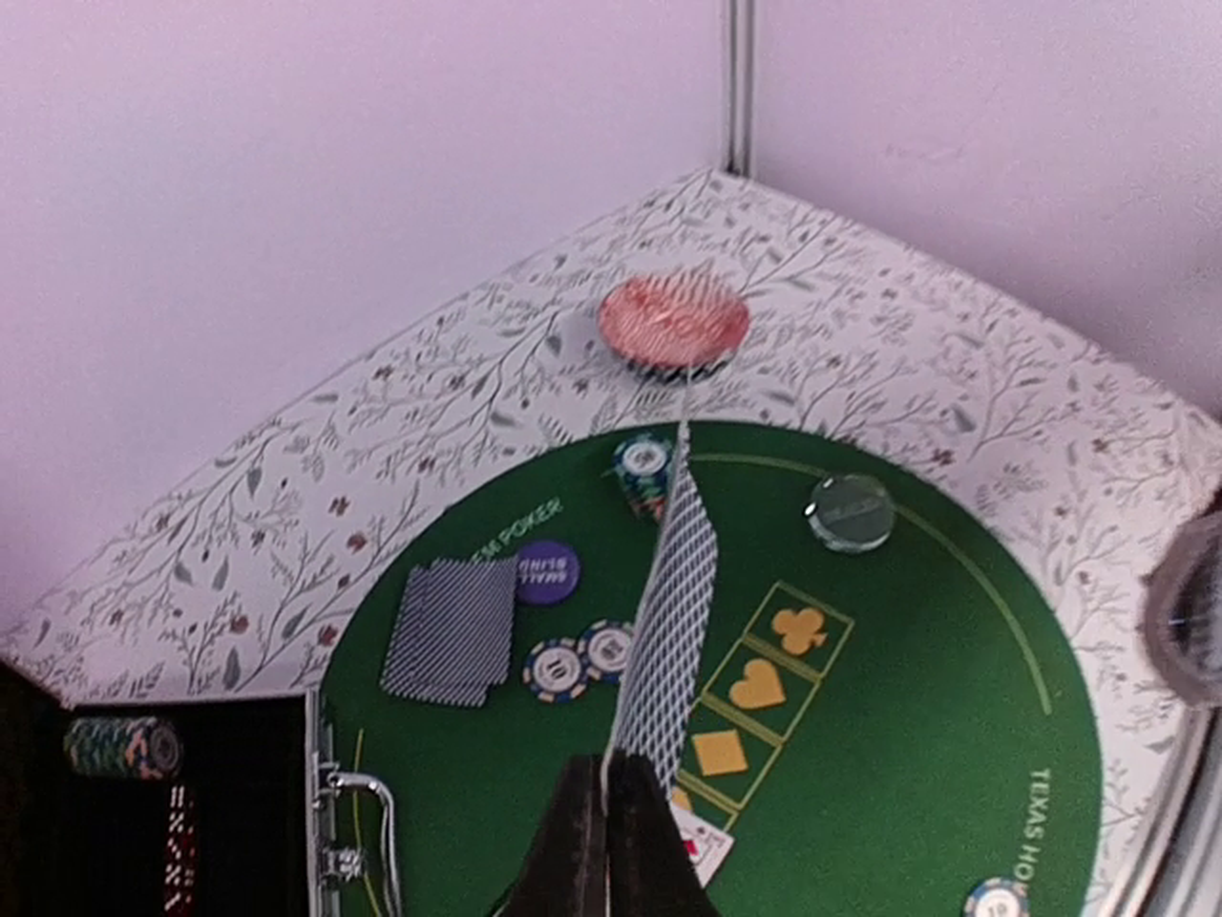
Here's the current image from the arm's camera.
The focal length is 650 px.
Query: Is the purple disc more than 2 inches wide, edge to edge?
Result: no
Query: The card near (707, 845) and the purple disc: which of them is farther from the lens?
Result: the purple disc
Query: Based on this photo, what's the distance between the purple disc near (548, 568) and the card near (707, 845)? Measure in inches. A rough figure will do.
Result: 8 inches
